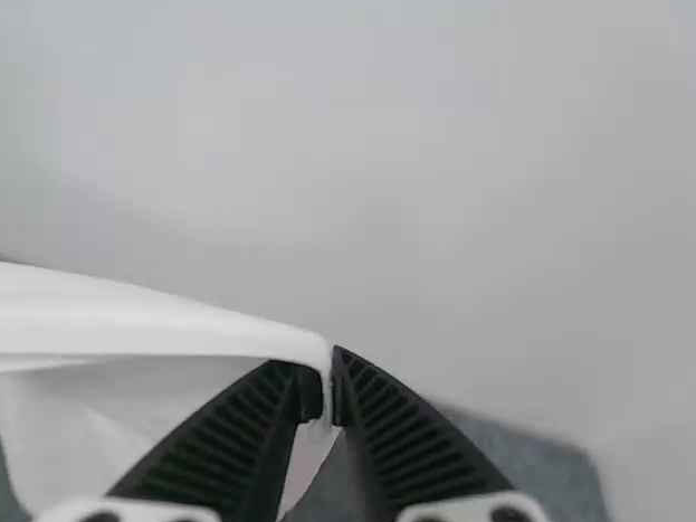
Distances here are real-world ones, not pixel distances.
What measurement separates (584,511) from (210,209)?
20.75 inches

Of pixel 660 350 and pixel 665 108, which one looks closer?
pixel 665 108

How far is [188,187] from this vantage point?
42.6 centimetres

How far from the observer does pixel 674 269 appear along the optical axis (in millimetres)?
444

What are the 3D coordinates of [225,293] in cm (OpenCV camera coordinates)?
(-12.2, 3.2, 50.4)

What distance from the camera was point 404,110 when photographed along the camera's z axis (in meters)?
0.373

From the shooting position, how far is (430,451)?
0.297 ft

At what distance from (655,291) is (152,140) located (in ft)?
1.498

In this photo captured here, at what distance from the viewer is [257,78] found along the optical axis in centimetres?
36.9

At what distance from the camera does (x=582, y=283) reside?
46.1cm

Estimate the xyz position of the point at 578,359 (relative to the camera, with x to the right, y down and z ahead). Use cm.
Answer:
(24.1, 10.3, 52.5)

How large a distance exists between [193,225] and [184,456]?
386 millimetres

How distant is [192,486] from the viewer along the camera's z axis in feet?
0.266

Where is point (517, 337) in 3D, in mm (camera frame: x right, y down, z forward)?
(173, 77, 510)

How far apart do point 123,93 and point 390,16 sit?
20.1 centimetres

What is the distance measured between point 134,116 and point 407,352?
1.120ft

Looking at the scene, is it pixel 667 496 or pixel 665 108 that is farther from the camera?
pixel 667 496

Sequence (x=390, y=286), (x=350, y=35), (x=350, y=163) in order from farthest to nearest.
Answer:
(x=390, y=286) → (x=350, y=163) → (x=350, y=35)

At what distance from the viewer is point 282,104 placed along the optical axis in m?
0.379

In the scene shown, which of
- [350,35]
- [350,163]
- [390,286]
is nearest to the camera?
[350,35]

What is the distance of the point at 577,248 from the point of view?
43.7cm

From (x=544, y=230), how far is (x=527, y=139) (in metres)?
0.088

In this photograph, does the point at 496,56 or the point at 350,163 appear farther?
the point at 350,163
